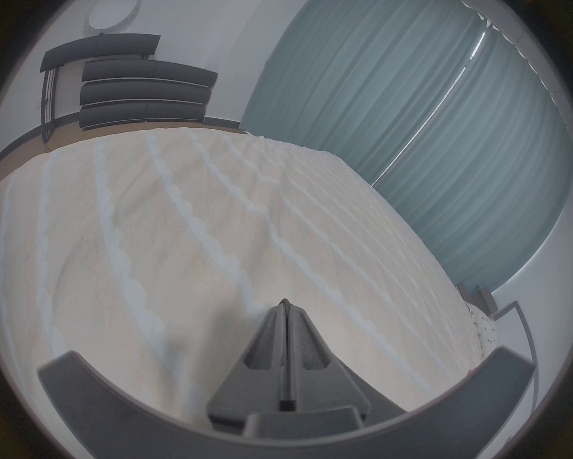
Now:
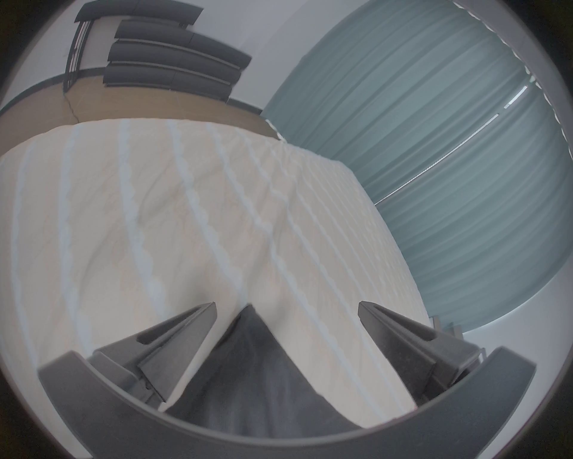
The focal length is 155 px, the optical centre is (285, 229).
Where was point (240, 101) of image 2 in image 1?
[216, 119]
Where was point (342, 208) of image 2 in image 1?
[340, 189]
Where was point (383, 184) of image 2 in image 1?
[374, 164]
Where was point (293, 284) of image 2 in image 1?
[305, 267]
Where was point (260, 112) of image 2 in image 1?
[238, 125]
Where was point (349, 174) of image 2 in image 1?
[338, 160]
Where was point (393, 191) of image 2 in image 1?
[386, 169]
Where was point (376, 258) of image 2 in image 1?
[388, 233]
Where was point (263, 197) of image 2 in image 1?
[252, 184]
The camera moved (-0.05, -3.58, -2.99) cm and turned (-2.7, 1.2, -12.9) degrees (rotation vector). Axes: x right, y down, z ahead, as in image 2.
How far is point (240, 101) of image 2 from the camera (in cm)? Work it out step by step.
Match in image 1: (216, 119)
Lens distortion: too large to triangulate
Depth ~ 136.6 cm
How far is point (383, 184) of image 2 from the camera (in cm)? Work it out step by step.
Match in image 1: (374, 164)
Lens distortion: too large to triangulate
Depth ~ 113.4 cm
